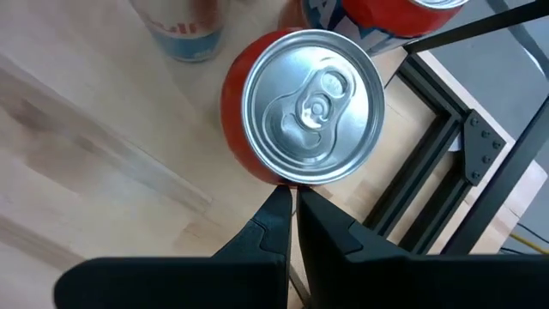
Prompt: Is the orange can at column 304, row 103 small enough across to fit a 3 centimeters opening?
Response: no

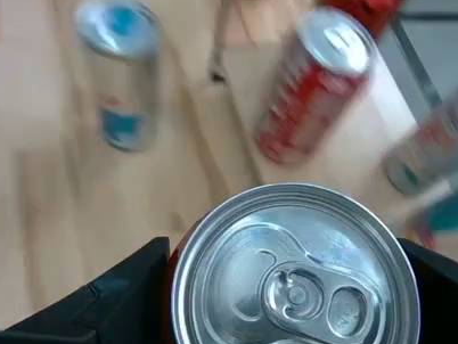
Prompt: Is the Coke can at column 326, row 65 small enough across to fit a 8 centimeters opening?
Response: yes

